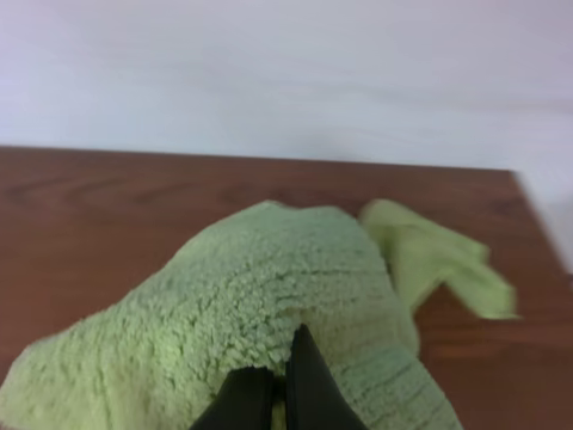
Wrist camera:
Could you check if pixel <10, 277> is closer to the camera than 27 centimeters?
no
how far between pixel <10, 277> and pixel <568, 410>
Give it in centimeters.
74.2 centimeters
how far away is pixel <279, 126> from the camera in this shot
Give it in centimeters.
65.9 centimeters
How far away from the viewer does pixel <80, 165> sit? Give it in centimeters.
63.9 centimeters
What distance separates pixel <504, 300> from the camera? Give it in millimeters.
548 millimeters
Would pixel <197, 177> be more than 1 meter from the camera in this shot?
no
